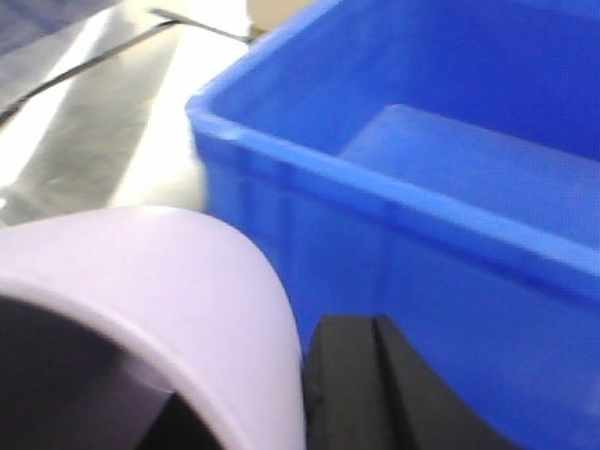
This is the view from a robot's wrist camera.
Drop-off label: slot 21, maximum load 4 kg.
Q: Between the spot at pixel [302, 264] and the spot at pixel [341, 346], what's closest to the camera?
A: The spot at pixel [341, 346]
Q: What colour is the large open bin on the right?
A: Blue
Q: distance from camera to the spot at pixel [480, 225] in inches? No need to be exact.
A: About 12 inches
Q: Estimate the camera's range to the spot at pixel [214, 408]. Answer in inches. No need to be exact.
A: About 3 inches
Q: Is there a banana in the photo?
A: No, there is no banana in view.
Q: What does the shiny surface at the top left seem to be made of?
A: Metal
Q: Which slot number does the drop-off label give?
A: The label gives slot 21.
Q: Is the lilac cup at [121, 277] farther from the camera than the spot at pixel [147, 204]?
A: No
